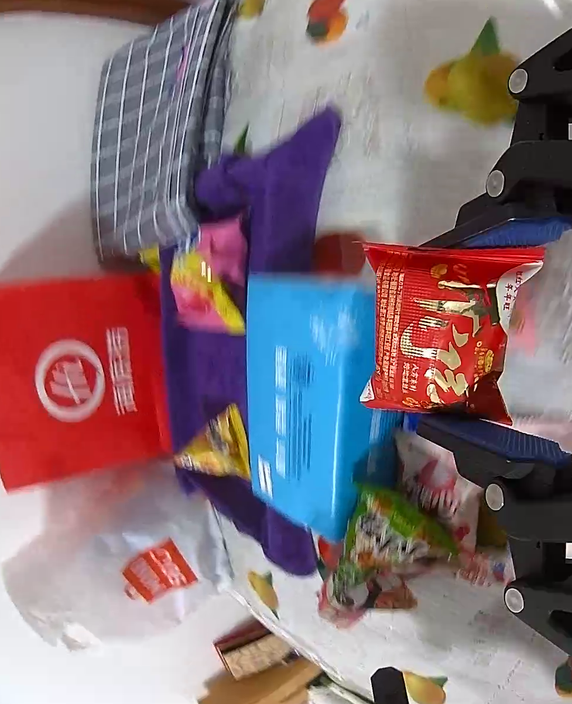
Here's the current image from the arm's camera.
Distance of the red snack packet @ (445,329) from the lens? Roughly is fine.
0.09 m
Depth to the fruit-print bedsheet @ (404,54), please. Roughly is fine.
0.17 m
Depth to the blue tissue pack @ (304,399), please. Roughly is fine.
0.19 m
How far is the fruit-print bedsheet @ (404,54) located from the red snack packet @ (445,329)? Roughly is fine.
0.20 m
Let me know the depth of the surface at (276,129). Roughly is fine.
0.27 m
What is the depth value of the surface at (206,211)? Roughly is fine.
0.33 m
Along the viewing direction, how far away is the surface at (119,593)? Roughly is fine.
0.35 m
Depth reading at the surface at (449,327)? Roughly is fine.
0.09 m
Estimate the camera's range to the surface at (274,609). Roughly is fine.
0.39 m
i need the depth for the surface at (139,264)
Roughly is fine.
0.43 m
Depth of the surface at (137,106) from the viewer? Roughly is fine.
0.38 m
